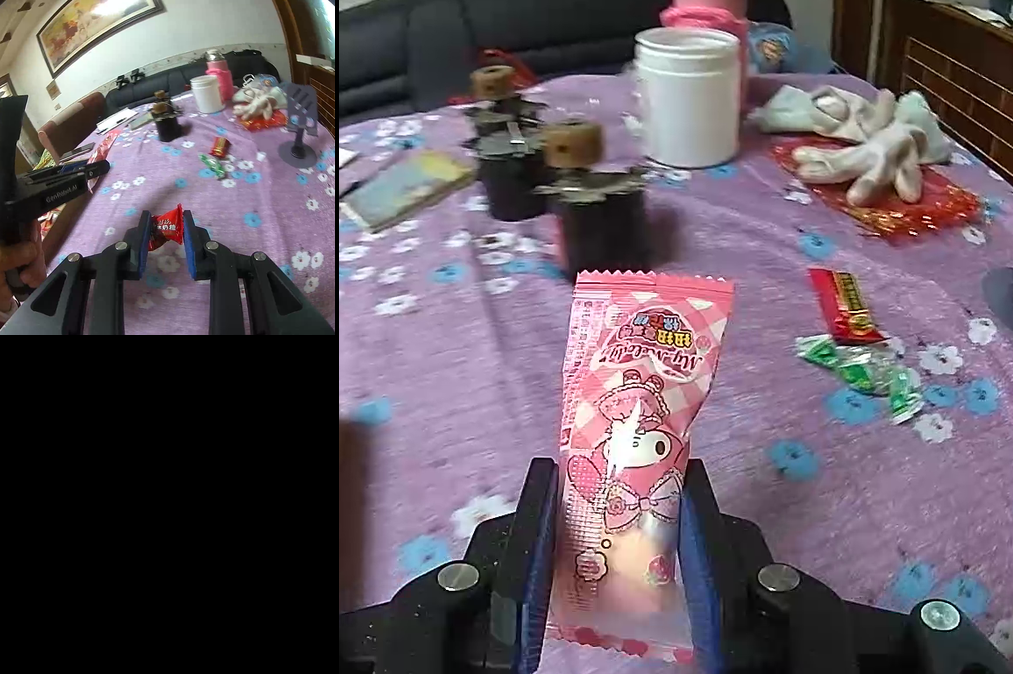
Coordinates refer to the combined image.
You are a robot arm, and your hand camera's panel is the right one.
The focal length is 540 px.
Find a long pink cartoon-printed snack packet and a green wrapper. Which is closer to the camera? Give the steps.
Long pink cartoon-printed snack packet: at (634, 422), depth ≈ 11.1 cm
Green wrapper: at (863, 367), depth ≈ 24.6 cm
Depths: 11.1 < 24.6
Closer to the camera: long pink cartoon-printed snack packet
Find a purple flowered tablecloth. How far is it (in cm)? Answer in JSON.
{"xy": [462, 343], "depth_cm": 29.4}
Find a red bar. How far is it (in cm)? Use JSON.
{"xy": [844, 301], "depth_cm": 27.9}
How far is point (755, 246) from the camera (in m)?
0.329
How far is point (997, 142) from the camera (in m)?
0.827
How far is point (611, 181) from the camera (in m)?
0.307
